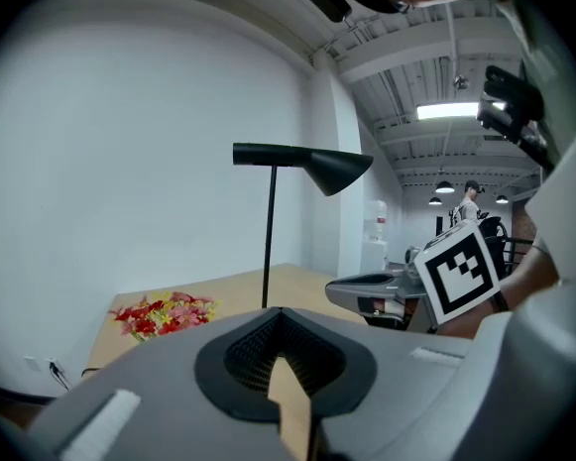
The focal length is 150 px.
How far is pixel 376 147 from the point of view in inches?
98.26

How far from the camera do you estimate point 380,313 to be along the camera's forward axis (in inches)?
5.61

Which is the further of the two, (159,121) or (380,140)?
(380,140)

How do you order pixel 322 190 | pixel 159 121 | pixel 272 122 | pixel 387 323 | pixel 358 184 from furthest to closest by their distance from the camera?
pixel 358 184 → pixel 272 122 → pixel 159 121 → pixel 322 190 → pixel 387 323

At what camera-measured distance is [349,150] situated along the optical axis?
118.6 cm

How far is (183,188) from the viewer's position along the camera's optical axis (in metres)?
0.567

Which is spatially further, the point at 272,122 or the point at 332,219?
the point at 332,219

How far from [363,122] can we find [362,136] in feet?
0.757

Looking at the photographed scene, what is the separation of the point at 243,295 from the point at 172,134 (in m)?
0.780

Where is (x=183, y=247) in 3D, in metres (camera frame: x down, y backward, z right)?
(0.074, -0.576, -0.463)

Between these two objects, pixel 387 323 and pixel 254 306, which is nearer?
pixel 387 323

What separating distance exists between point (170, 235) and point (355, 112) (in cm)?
201.6

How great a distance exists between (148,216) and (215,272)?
0.401 m

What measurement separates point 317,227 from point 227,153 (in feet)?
2.787

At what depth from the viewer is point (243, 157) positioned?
25.4 cm

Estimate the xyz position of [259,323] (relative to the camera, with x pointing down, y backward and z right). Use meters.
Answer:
(0.056, -0.080, -0.017)

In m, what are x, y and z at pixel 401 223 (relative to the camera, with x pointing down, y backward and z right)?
(-0.233, -4.118, 3.547)

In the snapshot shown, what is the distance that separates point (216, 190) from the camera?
2.215 feet

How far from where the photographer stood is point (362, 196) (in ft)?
4.517

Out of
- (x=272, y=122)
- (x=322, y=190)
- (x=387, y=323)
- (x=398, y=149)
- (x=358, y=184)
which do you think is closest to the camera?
(x=387, y=323)

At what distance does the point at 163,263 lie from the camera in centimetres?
51.1

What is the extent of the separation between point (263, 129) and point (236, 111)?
201 millimetres

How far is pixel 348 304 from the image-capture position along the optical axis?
0.560 ft
